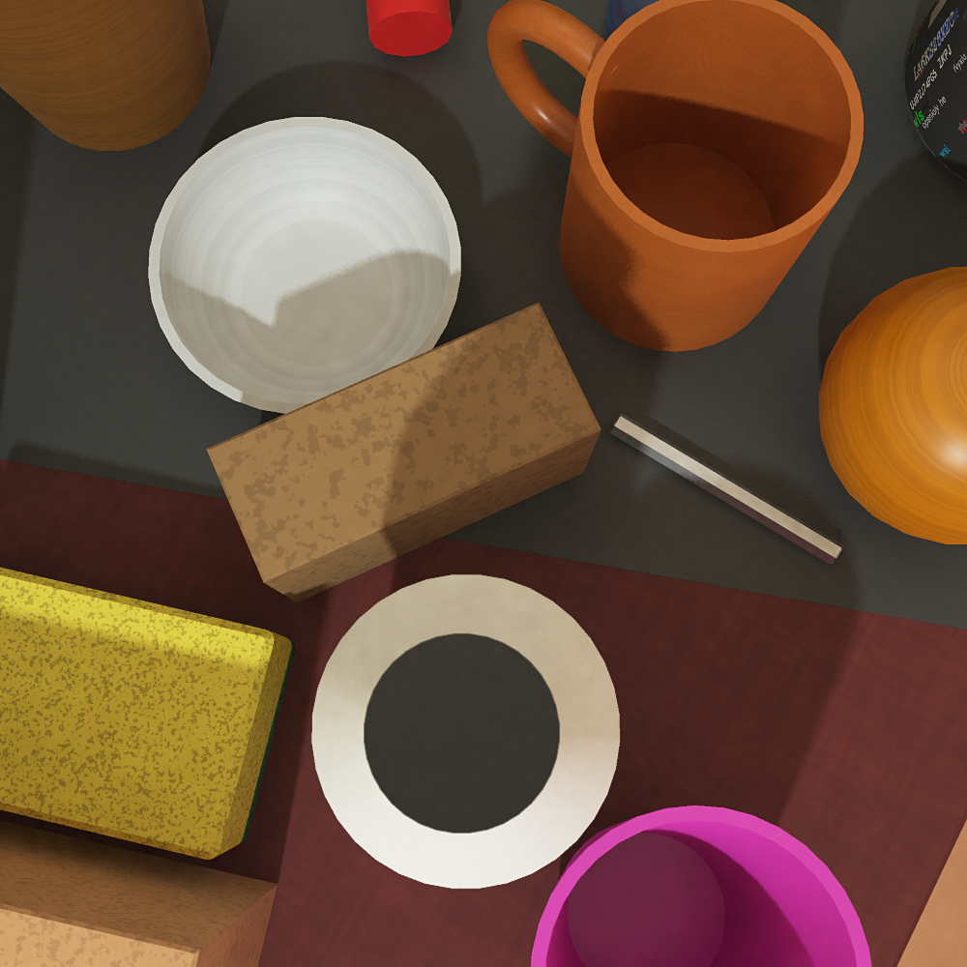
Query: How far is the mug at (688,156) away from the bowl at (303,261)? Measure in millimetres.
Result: Somewhere around 120 mm.
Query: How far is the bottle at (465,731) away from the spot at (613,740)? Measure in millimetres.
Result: Somewhere around 54 mm.
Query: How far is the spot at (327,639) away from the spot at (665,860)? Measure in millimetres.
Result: Somewhere around 112 mm.
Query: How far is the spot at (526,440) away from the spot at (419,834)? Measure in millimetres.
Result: Somewhere around 117 mm.
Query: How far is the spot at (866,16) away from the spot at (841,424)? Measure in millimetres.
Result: Somewhere around 150 mm.
